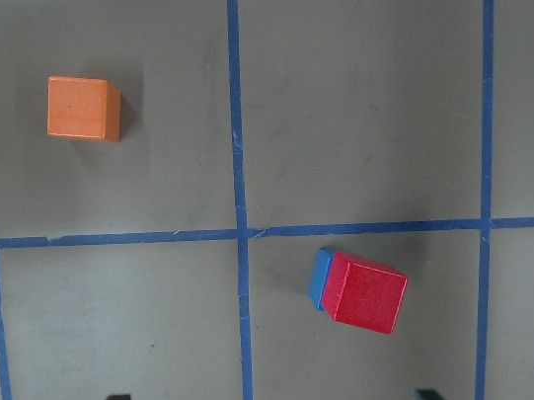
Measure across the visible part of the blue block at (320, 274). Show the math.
Physical size ≈ 5.2 cm
Opposite edges: (315, 304), (325, 248)
Size in pixels = √((325 − 315)² + (304 − 248)²) = 57 px
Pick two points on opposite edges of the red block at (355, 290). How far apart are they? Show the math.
Physical size ≈ 6.1 cm
Opposite edges: (327, 282), (399, 304)
Size in pixels = √((399 − 327)² + (304 − 282)²) = 75 px
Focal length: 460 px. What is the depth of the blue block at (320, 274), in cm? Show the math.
Depth = focal length × physical size ÷ size in pixels = 460 × 5.2 ÷ 57 = 42.0 cm
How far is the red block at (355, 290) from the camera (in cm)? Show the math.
Depth = focal length × physical size ÷ size in pixels = 460 × 6.1 ÷ 75 = 37.4 cm
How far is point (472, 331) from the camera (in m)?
0.458
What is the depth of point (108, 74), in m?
0.426
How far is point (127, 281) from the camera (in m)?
0.451
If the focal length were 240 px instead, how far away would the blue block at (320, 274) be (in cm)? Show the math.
Depth = focal length × physical size ÷ size in pixels = 240 × 5.2 ÷ 57 = 21.9 cm
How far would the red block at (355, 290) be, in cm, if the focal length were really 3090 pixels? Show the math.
Depth = focal length × physical size ÷ size in pixels = 3090 × 6.1 ÷ 75 = 251.3 cm
